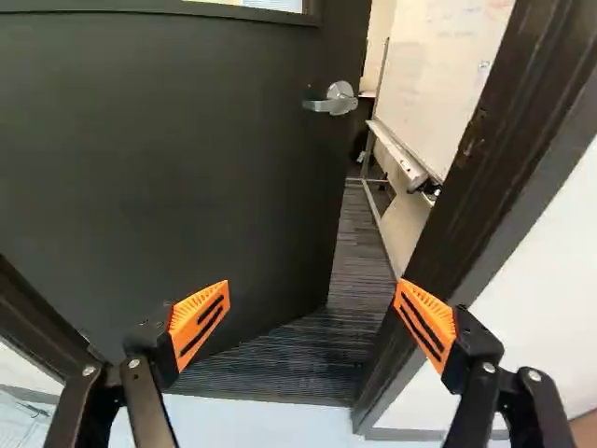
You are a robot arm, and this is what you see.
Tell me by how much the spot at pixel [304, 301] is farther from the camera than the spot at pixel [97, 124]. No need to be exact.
Approx. 69cm
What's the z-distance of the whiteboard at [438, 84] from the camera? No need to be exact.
Approx. 96cm
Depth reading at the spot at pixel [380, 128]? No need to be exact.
Approx. 171cm
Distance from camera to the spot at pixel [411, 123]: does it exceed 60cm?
Yes
